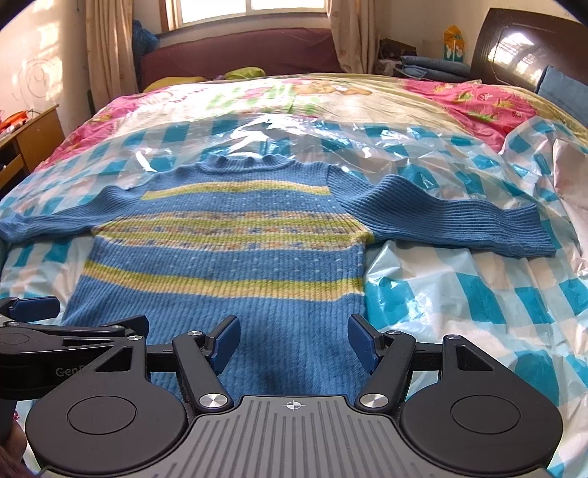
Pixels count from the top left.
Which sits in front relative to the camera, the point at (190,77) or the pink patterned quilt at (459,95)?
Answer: pink patterned quilt at (459,95)
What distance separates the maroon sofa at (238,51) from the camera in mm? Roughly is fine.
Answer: 1621
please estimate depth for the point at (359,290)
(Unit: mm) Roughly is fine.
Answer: 238
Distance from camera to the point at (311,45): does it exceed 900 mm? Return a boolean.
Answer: True
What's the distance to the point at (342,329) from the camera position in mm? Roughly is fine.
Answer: 205
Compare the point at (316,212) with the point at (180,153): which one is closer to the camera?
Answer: point at (316,212)
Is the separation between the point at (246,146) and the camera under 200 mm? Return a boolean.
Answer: False
